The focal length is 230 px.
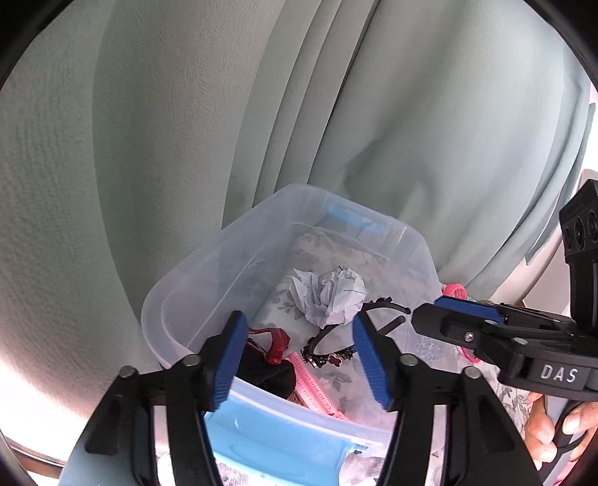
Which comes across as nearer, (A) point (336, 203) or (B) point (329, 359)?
(B) point (329, 359)

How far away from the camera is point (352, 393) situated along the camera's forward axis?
0.816 feet

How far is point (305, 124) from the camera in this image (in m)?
0.312

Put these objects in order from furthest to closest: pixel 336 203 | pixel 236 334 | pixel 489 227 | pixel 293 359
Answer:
1. pixel 489 227
2. pixel 336 203
3. pixel 293 359
4. pixel 236 334

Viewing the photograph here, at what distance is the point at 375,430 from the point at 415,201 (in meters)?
0.436

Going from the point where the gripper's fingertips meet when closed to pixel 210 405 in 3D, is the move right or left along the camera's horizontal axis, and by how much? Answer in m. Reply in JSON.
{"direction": "left", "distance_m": 0.029}

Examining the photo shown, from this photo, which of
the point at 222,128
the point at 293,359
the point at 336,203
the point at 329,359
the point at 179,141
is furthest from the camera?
the point at 336,203

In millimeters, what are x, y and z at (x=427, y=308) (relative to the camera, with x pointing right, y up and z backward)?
(77, -31, -117)

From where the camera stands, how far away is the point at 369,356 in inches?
3.52

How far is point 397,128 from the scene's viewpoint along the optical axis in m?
0.350

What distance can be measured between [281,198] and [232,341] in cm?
21.2

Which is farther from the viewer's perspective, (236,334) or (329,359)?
(329,359)

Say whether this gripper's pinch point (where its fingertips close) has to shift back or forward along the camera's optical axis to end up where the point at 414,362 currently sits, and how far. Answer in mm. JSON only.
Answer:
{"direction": "back", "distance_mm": 58}

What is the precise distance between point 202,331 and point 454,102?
20.18 inches

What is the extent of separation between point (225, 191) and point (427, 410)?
0.253m

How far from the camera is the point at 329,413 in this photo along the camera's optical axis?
198 millimetres

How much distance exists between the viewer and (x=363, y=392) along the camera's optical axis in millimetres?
252

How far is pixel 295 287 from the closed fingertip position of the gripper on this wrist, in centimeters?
19.1

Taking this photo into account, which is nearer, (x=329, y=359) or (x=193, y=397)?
(x=193, y=397)

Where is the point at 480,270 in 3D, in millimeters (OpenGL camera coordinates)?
(453, -34, -429)

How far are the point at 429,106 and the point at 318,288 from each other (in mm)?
379

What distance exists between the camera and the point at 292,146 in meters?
0.330

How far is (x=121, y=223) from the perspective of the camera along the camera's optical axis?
15.6 centimetres

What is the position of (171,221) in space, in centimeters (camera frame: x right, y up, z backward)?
(-12.4, 3.4, -20.2)

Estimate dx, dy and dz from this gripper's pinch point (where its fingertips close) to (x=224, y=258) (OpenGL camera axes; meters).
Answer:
(-0.061, 0.033, -0.056)

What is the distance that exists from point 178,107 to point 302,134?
0.733 ft

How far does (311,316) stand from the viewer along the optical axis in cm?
30.3
